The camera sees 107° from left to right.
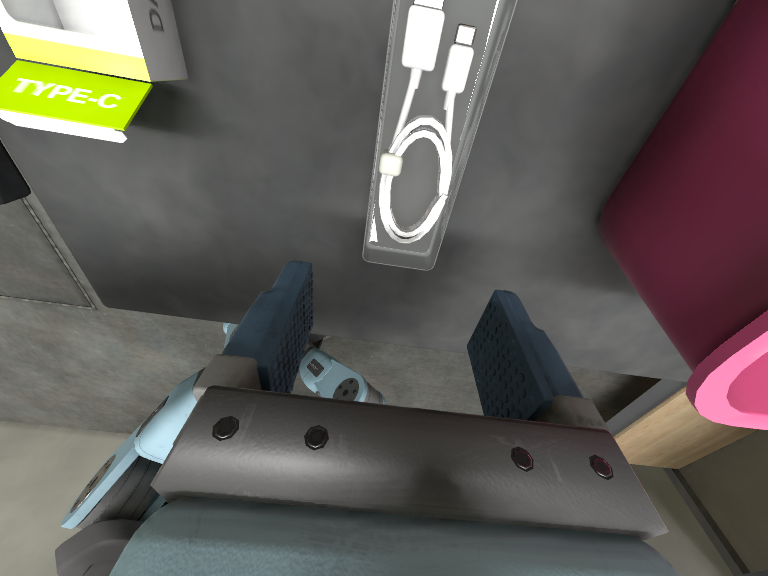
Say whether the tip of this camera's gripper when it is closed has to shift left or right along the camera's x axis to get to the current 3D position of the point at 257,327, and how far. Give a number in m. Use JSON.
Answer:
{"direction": "left", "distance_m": 0.044}

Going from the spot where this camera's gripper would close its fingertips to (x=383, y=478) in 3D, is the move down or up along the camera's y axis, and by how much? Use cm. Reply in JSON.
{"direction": "down", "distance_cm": 2.6}

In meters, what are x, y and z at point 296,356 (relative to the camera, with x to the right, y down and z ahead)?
(-0.034, 0.026, 0.109)

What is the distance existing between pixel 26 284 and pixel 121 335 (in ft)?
1.240

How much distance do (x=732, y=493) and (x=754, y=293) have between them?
215.2cm

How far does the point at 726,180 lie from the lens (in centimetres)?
10.3

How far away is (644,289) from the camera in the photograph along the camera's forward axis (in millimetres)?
131

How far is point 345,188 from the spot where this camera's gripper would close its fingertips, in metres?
0.084

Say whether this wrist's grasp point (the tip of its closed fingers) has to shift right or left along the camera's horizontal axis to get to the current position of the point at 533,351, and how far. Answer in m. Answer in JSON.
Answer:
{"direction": "right", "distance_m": 0.044}

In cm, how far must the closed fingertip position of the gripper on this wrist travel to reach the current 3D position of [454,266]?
8.5

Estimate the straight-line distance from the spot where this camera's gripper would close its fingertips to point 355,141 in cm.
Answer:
9.4

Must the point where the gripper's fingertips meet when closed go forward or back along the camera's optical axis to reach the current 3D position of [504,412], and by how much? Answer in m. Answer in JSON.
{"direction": "back", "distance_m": 0.031}

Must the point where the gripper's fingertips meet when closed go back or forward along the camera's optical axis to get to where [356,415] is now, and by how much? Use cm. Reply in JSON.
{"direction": "back", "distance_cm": 6.9}

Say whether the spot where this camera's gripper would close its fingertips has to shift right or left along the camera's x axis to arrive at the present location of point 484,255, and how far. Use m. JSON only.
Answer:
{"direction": "right", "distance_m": 0.062}

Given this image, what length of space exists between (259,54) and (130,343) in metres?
1.777

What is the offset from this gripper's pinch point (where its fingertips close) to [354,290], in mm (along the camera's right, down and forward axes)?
(-29, -7, 86)

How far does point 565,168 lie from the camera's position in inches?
6.21

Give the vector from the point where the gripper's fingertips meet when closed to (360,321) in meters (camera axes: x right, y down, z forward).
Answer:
(-0.026, 0.019, 0.106)

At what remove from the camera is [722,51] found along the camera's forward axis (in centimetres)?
11.4

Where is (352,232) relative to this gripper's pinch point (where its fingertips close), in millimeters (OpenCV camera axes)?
(-27, -46, 56)
